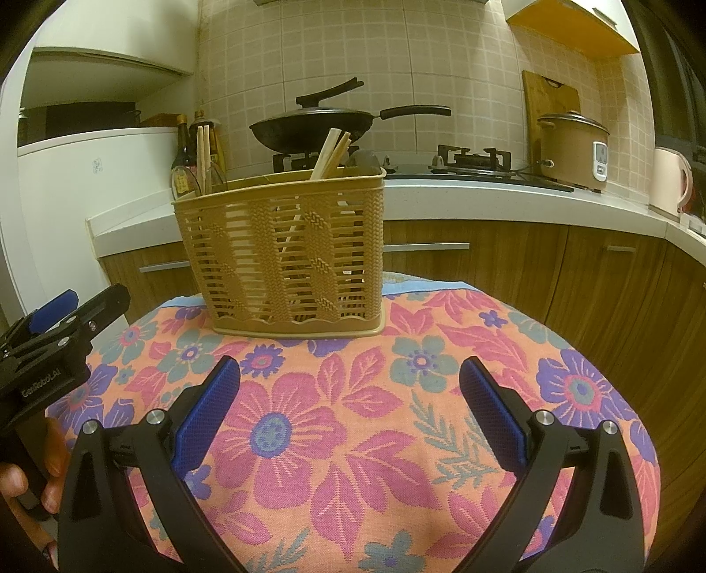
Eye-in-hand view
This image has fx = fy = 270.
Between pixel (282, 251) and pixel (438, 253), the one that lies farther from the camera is pixel (438, 253).
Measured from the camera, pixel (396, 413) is 17.7 centimetres away.
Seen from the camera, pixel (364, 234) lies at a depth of 20.5 centimetres.
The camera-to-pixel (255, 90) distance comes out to 75.1 centimetres.
